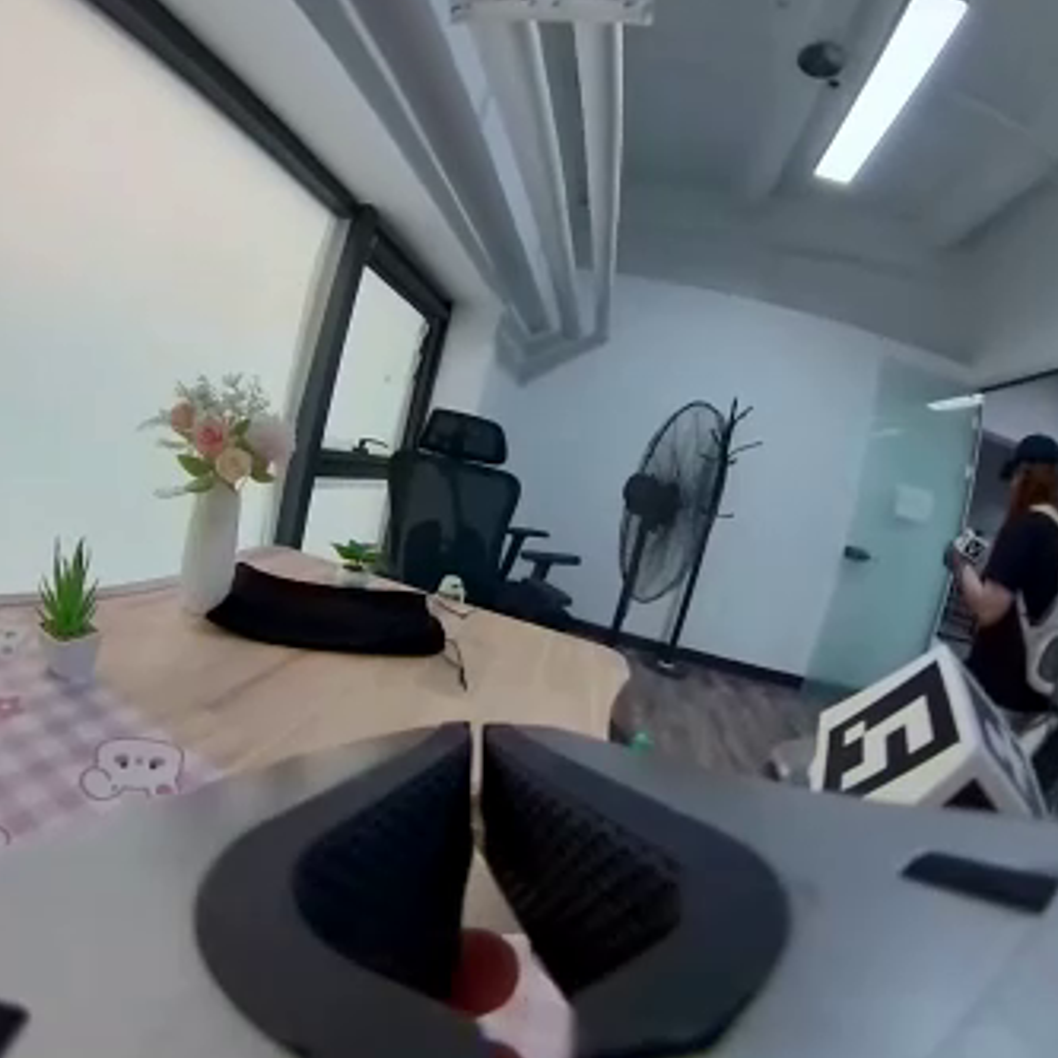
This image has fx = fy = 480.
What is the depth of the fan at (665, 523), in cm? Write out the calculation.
Actual size ≈ 34.5 cm
Endpoints: (623, 509), (707, 538)
Size in pixels = √((707 − 623)² + (538 − 509)²) = 89 px
Depth = focal length × actual size ÷ size in pixels = 480 × 34.5 ÷ 89 = 186.1 cm
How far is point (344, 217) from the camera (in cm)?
147.4
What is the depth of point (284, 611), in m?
0.68
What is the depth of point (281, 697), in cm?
48.2
